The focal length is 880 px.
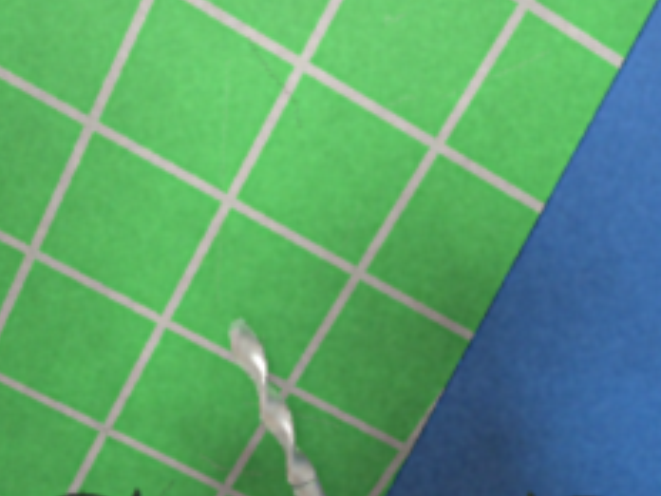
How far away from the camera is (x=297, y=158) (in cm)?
19.2

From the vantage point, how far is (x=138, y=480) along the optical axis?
216mm

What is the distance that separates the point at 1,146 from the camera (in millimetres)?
193

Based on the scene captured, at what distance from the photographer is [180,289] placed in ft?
0.66

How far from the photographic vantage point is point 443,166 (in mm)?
192

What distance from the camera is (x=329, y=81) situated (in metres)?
0.19

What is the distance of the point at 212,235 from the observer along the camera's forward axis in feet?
0.65

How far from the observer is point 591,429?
206 millimetres
